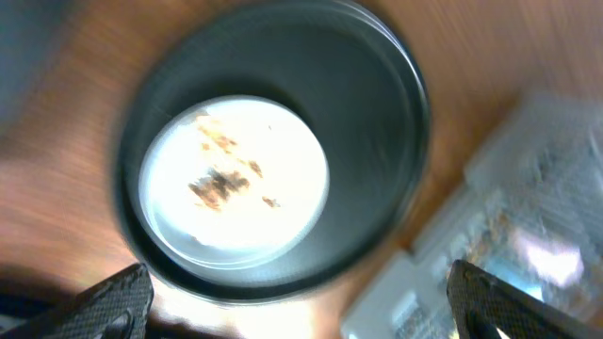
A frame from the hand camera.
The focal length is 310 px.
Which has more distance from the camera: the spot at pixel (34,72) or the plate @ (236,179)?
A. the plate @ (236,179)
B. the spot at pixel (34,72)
A
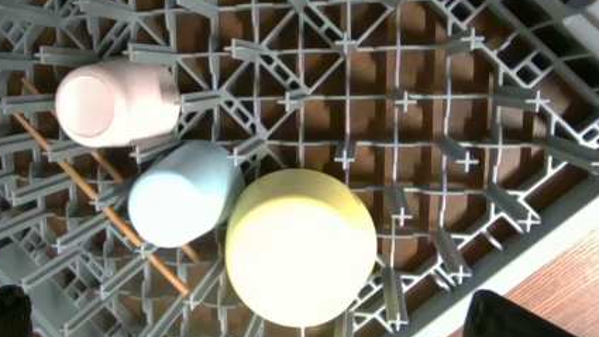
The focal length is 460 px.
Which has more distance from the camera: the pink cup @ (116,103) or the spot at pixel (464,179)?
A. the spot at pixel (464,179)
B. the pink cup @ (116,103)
A
